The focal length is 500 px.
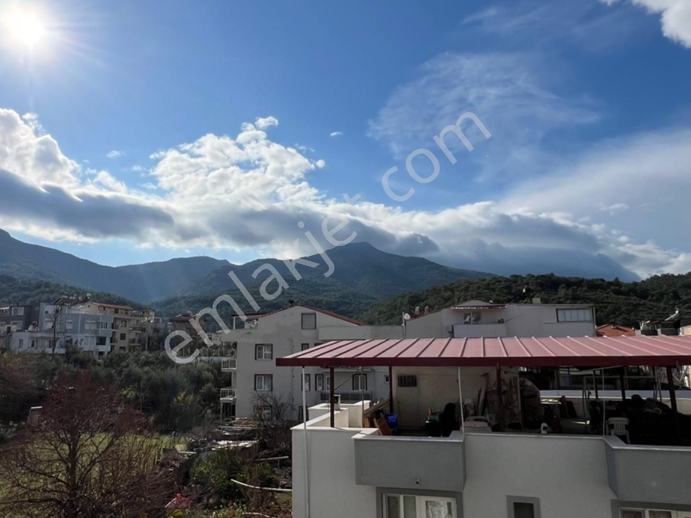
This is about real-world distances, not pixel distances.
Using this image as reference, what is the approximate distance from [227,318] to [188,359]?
6988 millimetres

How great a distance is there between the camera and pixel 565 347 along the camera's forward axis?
9297 millimetres

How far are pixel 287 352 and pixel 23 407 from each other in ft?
69.1

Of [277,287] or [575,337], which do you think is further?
[277,287]

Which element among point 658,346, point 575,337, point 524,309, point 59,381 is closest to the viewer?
point 658,346

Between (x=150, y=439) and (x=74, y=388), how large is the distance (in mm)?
6051

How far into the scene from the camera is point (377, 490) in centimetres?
877

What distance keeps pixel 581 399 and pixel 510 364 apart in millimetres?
5814

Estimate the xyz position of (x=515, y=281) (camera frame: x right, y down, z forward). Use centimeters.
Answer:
(2054, 296, 6141)

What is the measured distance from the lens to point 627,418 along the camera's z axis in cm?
952

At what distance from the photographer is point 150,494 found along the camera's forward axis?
17488 millimetres

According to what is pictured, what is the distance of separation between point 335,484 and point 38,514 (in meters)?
12.9

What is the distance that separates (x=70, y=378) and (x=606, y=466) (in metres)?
32.3

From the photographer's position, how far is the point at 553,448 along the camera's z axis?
802cm

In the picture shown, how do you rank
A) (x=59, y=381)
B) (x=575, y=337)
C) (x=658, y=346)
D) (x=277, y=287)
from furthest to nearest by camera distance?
(x=277, y=287)
(x=59, y=381)
(x=575, y=337)
(x=658, y=346)

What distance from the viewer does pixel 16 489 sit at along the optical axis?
17.9m

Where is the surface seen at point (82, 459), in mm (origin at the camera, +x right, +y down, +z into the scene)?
(-11314, 8687, 21322)

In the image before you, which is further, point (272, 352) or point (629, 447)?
point (272, 352)

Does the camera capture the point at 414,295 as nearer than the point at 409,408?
No

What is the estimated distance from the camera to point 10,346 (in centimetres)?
5727

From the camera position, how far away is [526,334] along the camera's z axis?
37.0m

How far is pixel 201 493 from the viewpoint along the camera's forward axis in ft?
67.0

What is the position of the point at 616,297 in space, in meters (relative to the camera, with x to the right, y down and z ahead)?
(27.54, 4.07, 51.75)
